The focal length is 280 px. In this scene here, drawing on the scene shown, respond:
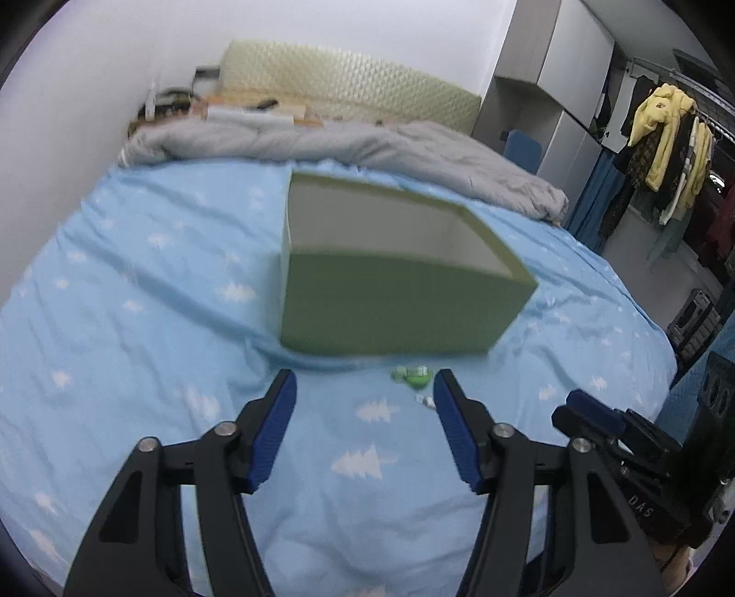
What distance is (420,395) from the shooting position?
241 millimetres

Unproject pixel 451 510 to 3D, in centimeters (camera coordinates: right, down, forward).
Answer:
(6.5, 15.5, 16.1)

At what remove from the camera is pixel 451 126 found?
1650mm

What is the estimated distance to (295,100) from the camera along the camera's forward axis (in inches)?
53.05

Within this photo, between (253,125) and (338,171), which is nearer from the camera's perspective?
(338,171)

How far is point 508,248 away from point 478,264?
54mm

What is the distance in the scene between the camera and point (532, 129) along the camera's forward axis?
5.120ft

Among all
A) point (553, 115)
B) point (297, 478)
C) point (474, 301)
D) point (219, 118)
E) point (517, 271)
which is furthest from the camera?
point (553, 115)

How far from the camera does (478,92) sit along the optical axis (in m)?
1.55

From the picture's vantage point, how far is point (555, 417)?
146mm

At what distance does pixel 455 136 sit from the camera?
1159mm

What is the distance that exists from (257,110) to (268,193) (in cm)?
53.9

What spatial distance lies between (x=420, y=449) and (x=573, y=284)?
23.51 inches

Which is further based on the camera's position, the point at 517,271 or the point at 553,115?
the point at 553,115

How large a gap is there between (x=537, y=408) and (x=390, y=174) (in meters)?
0.69

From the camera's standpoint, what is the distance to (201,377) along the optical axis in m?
0.19

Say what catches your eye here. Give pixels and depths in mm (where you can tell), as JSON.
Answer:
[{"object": "rail", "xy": [705, 92]}, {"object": "open green cardboard box", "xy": [391, 303], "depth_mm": 222}, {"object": "grey duvet", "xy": [349, 143], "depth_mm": 676}, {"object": "small green trinket", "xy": [412, 374], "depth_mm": 248}, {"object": "key ring", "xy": [427, 401]}]

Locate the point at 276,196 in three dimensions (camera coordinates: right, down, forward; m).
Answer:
(-0.159, -0.191, 0.468)
